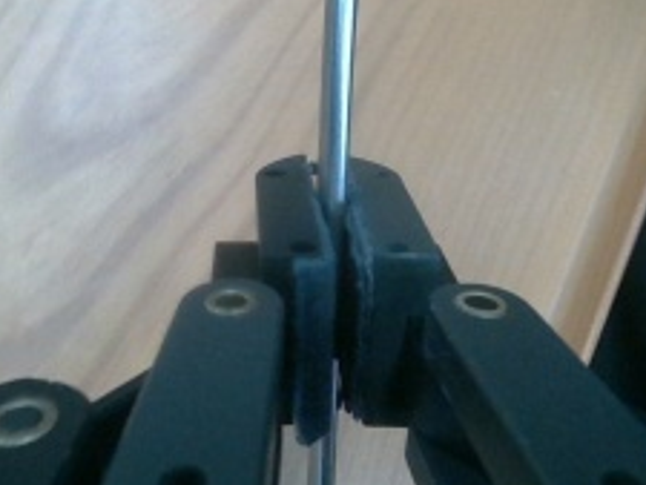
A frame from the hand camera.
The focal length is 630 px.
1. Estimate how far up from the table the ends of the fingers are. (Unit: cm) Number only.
5.2
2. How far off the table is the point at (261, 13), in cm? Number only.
0.0
